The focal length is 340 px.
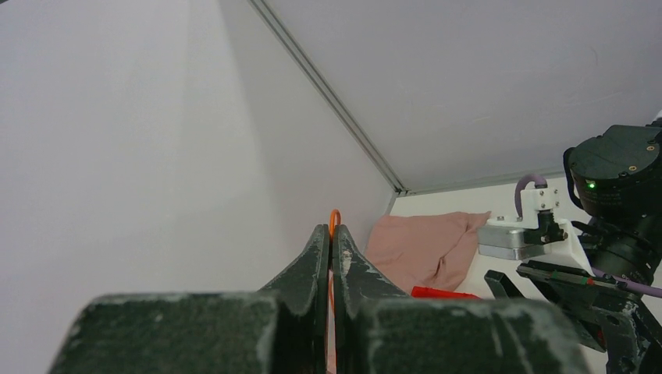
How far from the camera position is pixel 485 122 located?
2.835 ft

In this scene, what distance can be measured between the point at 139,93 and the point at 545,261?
0.723 metres

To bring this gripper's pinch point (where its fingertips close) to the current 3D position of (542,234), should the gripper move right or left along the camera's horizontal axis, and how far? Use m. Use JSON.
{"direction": "right", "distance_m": 0.149}

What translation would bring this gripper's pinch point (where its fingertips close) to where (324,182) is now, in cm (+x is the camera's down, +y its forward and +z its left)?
(-3.4, 81.8, 3.2)

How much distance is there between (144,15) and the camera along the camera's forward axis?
0.686 m

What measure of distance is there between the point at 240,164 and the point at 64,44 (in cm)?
38.0

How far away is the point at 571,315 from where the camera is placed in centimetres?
28.2

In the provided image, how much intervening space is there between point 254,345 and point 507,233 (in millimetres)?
259

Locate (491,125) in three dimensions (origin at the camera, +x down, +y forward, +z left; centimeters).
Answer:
(-16.1, 86.6, -39.9)

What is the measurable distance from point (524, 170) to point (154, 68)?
94.1 centimetres

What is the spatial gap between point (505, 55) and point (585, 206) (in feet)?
1.819

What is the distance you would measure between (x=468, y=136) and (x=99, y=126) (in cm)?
85.1

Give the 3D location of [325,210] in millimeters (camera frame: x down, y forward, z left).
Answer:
(64, 956, 29)

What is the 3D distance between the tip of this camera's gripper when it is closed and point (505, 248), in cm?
16.9

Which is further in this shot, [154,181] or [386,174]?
[386,174]

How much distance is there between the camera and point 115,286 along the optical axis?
590mm

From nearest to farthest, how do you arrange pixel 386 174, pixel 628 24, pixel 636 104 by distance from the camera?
pixel 628 24
pixel 636 104
pixel 386 174

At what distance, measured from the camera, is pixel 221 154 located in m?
0.761

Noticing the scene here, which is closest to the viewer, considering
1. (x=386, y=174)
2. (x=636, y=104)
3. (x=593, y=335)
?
(x=593, y=335)

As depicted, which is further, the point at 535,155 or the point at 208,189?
the point at 535,155

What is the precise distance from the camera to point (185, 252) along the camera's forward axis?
26.73 inches

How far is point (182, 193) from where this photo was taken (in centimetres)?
69.2

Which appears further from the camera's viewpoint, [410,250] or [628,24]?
[410,250]

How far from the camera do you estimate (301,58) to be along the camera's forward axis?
951 millimetres

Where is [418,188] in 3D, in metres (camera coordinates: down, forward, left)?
(0.000, 1.150, -0.281)

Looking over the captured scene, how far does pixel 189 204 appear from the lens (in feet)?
2.293

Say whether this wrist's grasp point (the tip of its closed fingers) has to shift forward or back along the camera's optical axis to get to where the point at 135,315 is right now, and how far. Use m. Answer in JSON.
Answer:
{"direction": "back", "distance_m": 0.117}
